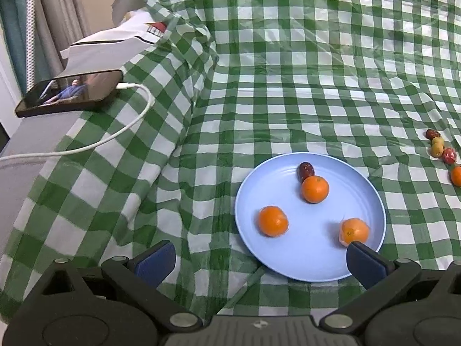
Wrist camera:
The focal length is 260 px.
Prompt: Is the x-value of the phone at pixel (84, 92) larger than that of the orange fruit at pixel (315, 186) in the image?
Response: No

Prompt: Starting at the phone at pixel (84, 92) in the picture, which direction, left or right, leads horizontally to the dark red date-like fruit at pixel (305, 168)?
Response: Right

